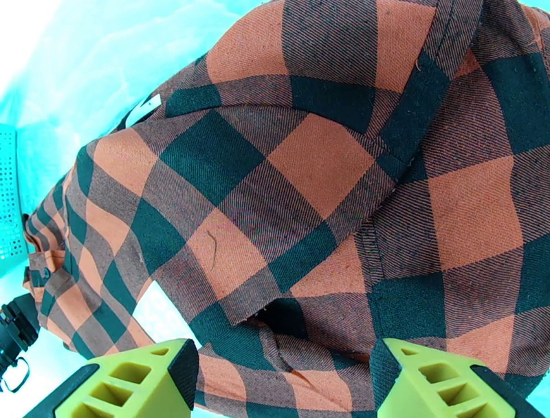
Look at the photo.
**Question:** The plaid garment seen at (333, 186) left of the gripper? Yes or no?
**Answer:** No

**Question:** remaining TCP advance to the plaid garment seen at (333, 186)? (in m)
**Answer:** 0.051 m

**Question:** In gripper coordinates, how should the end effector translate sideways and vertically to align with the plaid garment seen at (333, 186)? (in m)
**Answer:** 0.018 m to the right, then 0.040 m up

